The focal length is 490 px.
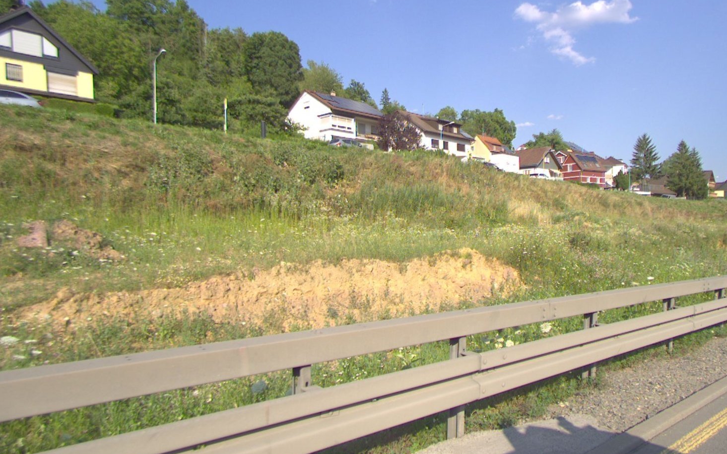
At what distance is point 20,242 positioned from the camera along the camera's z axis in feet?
32.0

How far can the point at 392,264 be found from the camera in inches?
428

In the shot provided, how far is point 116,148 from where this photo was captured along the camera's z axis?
23078 mm

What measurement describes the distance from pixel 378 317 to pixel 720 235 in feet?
108

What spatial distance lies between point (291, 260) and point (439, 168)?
1020 inches

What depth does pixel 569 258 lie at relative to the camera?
41.8 feet

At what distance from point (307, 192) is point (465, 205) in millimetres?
10192

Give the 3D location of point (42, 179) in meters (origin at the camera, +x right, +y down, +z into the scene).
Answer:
(-11.07, -1.56, 17.75)

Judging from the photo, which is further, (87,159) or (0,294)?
(87,159)

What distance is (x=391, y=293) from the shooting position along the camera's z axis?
34.0ft

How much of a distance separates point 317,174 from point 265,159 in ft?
9.72

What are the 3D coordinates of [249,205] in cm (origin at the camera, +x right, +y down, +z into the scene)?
(-490, -88, 2177)

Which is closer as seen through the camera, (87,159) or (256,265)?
(256,265)

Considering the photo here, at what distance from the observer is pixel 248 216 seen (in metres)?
20.6

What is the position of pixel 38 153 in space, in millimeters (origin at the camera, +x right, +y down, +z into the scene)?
(-12512, -2736, 19829)

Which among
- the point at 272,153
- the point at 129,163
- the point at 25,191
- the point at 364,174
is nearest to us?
the point at 25,191

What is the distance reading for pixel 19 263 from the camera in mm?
9246

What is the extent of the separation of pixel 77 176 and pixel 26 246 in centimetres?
974

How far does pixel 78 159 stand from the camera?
20645mm

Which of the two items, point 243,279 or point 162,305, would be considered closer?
point 162,305

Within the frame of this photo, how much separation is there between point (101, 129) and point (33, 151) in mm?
5417

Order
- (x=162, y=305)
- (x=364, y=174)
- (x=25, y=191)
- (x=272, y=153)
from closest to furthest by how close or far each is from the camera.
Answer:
(x=162, y=305), (x=25, y=191), (x=272, y=153), (x=364, y=174)

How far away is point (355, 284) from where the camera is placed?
1001 centimetres
